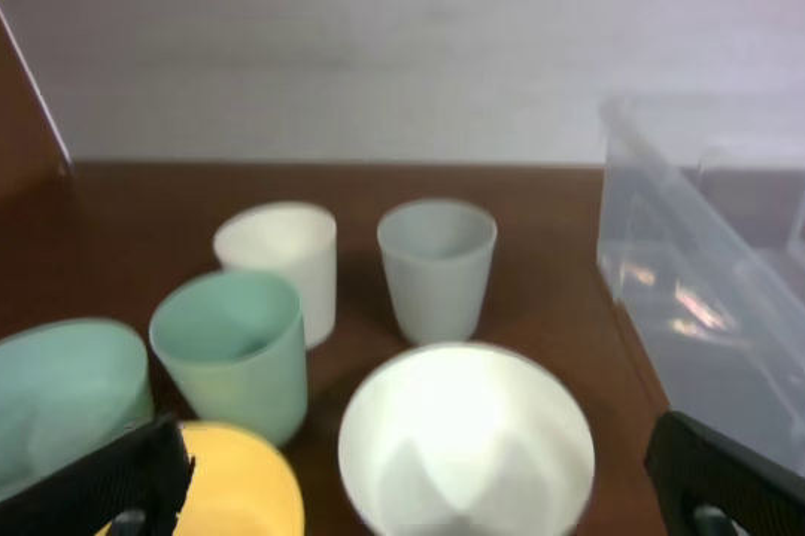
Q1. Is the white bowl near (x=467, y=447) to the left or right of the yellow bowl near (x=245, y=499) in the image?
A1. right

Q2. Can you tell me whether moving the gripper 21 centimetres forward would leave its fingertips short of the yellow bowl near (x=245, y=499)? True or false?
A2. false

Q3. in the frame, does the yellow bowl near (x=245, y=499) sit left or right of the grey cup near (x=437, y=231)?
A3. left

